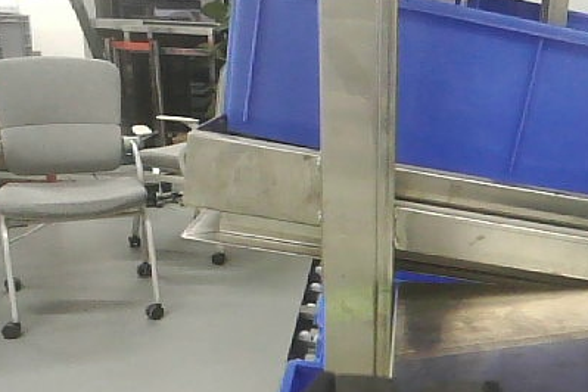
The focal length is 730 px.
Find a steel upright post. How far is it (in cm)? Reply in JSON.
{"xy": [357, 154], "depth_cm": 61.2}
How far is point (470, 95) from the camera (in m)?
0.742
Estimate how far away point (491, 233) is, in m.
0.642
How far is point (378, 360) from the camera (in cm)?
63.0
